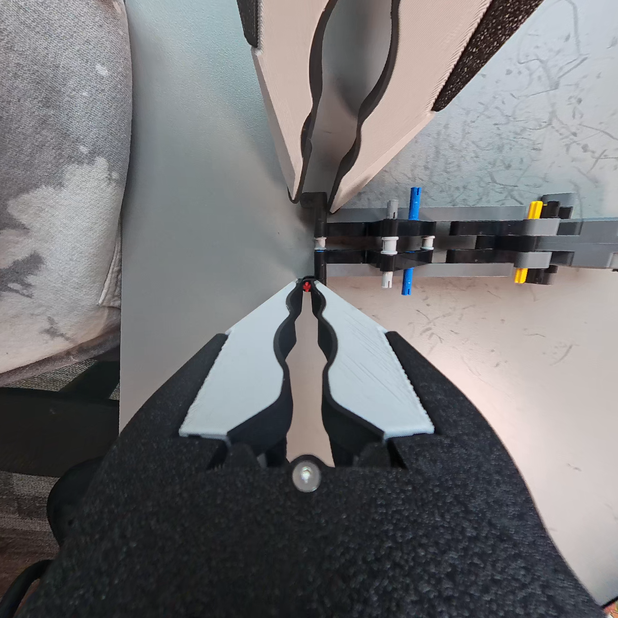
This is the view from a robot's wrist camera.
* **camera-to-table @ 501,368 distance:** 199 mm.
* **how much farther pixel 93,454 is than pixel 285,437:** 62 mm.
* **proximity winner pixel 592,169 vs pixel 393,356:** Pixel 393,356.
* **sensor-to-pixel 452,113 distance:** 149 mm.
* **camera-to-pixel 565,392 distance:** 209 mm.
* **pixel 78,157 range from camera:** 123 mm.
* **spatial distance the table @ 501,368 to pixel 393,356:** 167 mm.
